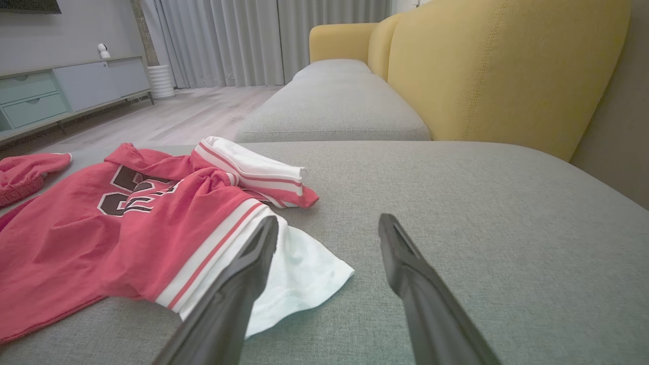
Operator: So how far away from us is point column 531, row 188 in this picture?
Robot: 30.7 cm
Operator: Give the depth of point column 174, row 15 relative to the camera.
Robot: 322.6 cm
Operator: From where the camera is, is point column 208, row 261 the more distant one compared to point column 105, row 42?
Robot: no
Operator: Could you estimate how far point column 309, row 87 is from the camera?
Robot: 104.7 cm
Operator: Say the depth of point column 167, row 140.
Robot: 170.7 cm
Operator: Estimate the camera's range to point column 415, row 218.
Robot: 25.5 cm
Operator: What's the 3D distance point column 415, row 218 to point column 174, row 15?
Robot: 442.4 cm
